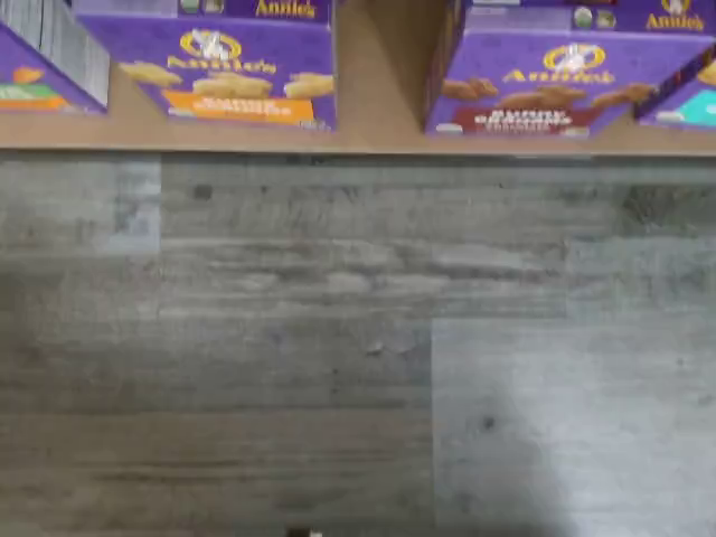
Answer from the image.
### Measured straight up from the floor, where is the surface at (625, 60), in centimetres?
around 23.9 cm

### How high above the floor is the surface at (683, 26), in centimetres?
around 26.9 cm

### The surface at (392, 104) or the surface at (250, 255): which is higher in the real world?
the surface at (392, 104)

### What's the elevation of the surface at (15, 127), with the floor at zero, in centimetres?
around 7.4 cm

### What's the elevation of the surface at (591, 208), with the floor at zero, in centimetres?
around 0.0 cm

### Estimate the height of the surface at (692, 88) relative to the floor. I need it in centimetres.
around 15.1 cm

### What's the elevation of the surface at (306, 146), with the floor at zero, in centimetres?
around 6.6 cm

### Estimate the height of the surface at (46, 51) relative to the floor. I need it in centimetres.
around 18.8 cm

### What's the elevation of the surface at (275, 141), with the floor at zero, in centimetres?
around 6.7 cm

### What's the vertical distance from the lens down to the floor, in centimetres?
around 61.9 cm

